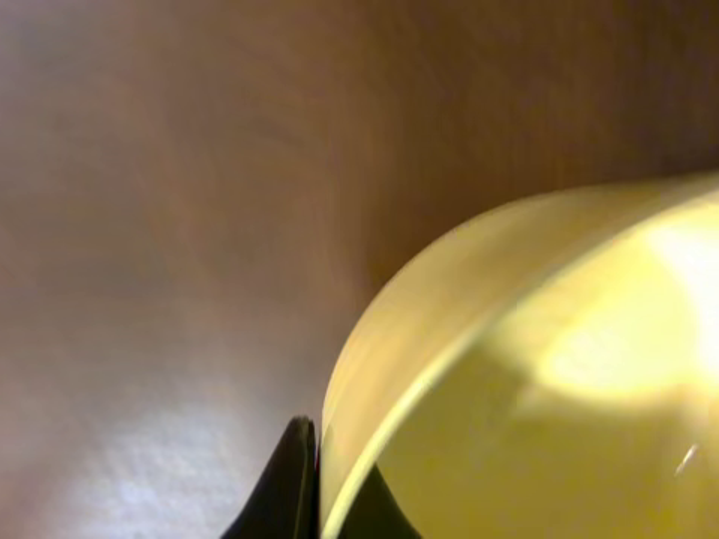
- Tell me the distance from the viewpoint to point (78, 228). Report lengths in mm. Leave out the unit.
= 107
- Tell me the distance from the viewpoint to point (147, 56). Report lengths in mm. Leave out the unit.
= 95
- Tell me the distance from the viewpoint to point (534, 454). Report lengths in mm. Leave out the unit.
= 133
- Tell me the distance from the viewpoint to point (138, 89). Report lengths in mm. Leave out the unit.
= 97
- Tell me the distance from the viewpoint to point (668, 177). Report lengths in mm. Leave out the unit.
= 114
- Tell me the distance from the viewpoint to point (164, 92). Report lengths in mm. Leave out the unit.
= 98
